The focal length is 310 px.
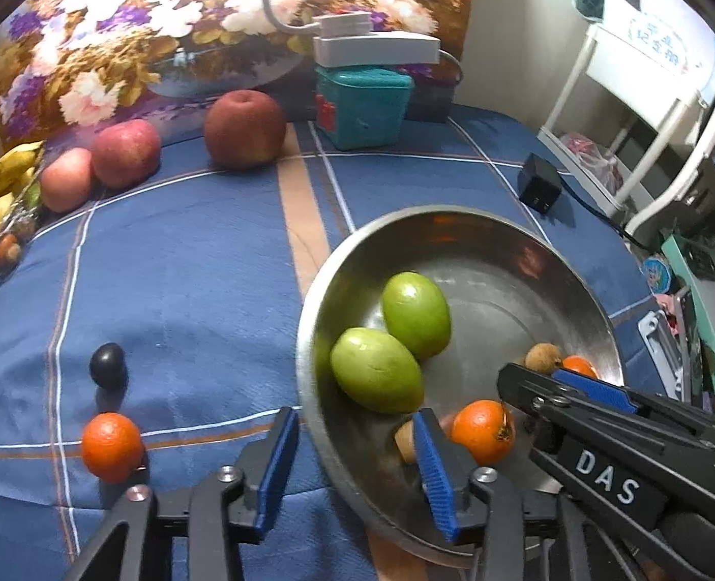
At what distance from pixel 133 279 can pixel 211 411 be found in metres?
0.115

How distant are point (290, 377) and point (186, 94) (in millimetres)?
307

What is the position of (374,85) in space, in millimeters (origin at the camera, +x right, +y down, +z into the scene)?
(15, -182, 232)

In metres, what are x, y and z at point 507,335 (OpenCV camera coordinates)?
(0.106, 0.029, 0.200)

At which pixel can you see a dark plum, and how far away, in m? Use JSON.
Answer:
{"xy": [107, 366], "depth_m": 0.130}

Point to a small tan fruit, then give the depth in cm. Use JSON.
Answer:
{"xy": [404, 437], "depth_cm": 13.8}

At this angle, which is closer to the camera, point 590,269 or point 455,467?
point 455,467

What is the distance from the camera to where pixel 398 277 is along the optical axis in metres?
0.174

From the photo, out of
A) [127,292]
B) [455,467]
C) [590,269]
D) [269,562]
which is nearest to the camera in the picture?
[455,467]

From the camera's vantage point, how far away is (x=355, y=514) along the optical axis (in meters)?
0.128

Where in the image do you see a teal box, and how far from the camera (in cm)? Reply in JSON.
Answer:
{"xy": [361, 104], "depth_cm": 24.8}

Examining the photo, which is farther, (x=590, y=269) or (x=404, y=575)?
(x=590, y=269)

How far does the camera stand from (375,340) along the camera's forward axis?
14.6 cm

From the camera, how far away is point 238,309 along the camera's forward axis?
0.178m

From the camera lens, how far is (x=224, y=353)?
163 millimetres

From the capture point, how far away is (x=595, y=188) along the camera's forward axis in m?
0.384

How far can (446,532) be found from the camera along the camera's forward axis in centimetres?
5.8

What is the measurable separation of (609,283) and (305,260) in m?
0.308

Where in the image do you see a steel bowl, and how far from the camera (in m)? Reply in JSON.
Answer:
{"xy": [449, 218], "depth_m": 0.211}

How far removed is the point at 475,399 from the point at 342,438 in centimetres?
8.8

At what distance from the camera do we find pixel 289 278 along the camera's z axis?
19.4 cm
